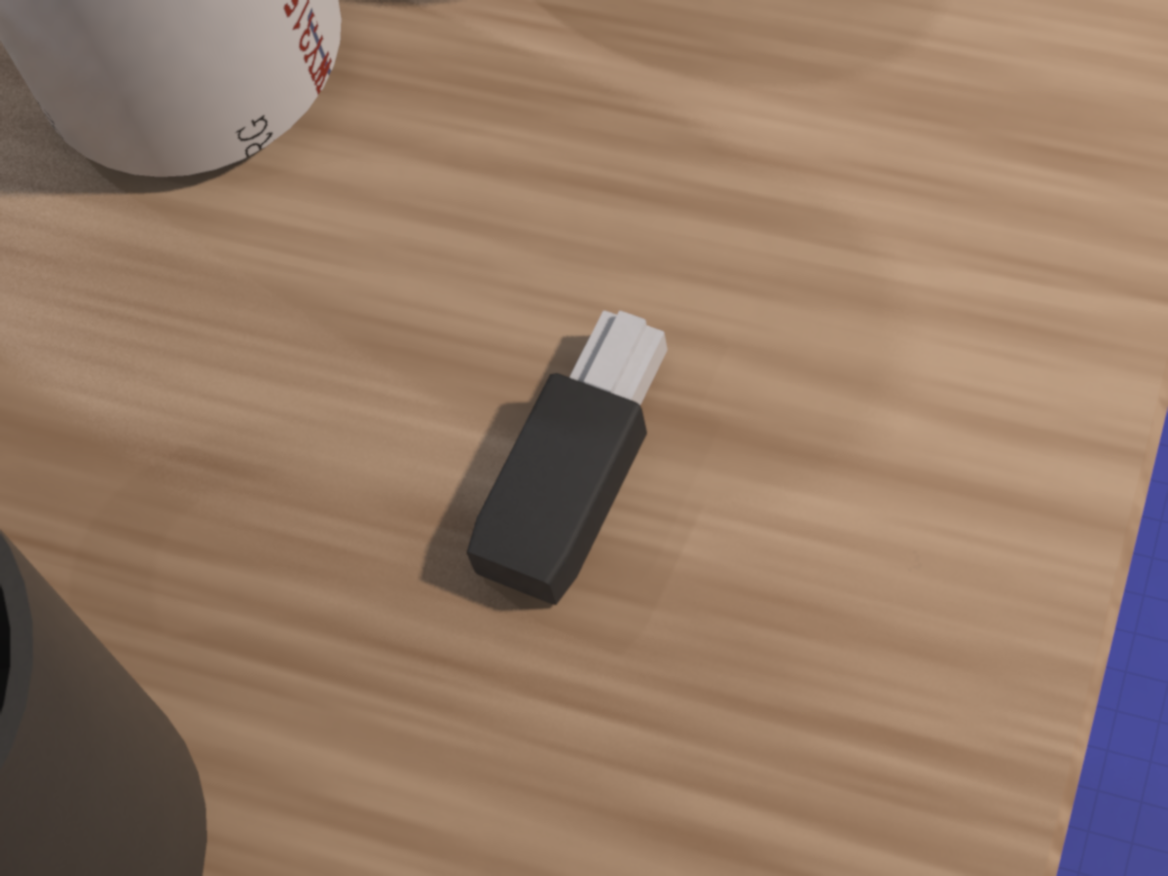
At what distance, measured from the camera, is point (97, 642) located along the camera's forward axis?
34.7 cm

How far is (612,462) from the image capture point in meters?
0.387

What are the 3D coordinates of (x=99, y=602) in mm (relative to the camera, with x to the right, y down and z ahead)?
(-84, 28, 400)

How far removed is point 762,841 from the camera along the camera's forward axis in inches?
14.50

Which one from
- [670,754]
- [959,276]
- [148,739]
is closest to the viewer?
[148,739]

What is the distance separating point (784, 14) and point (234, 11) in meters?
0.105

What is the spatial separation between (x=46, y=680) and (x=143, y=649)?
89 millimetres

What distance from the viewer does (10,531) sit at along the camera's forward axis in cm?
40.8

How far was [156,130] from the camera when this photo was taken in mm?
414

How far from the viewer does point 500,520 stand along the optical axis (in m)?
0.384

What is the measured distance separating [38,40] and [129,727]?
12.4 centimetres

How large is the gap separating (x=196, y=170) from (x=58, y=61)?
38 mm

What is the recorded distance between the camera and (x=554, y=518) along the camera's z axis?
383 mm

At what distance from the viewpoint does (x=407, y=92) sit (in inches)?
17.21

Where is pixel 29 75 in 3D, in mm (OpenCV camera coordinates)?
(-99, -65, 412)

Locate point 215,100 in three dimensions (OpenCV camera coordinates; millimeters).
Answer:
(-65, -60, 411)

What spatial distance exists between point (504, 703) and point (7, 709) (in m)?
0.104

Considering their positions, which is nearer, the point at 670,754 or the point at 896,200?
the point at 670,754

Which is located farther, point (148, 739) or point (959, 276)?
point (959, 276)

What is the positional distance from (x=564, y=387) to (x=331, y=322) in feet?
0.165

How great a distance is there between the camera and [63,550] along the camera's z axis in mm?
405

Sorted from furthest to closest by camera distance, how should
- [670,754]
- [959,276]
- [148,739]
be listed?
[959,276], [670,754], [148,739]

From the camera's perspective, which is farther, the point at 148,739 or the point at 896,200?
the point at 896,200
